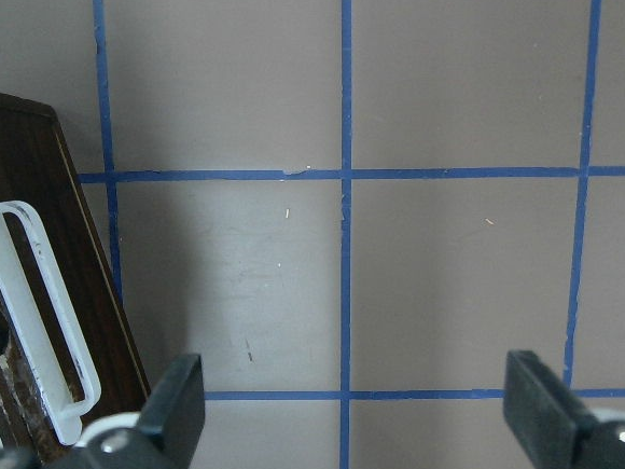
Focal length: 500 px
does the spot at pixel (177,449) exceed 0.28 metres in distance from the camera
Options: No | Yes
No
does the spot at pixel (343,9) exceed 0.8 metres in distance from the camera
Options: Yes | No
No
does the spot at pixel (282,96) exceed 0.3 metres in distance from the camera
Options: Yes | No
Yes
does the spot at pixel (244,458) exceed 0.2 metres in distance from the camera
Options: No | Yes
Yes
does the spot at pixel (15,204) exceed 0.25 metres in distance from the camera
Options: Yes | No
Yes
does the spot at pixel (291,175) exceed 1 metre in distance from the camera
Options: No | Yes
No
